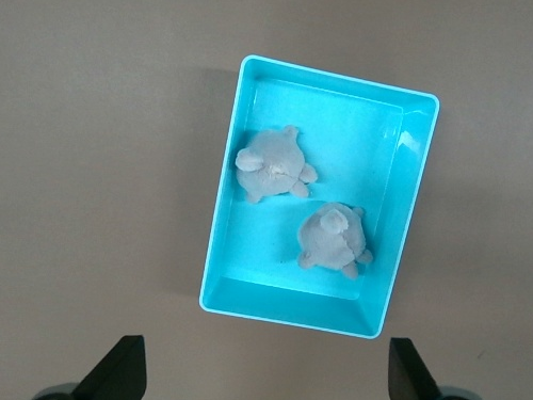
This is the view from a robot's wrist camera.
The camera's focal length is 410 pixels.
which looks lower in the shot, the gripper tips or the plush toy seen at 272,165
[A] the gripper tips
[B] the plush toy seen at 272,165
A
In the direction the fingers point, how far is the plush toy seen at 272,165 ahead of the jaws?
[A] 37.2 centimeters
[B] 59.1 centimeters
A
